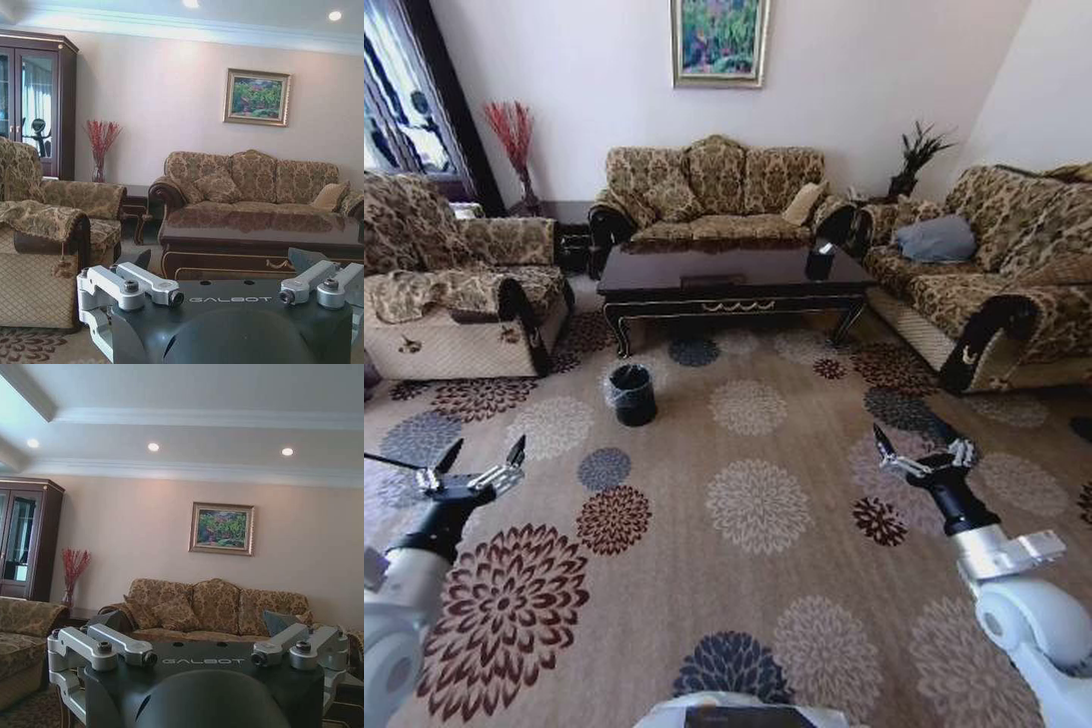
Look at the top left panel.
**Please compare point 43,103 and the table at 279,239 and say which is nearer to the camera.**
The table at 279,239.

**Which is closer: point 67,185, point 162,121?**
Point 67,185.

**Is point 185,207 nearer than 4 metres to the camera or not? Write 1 for yes and 0 for no.**
1

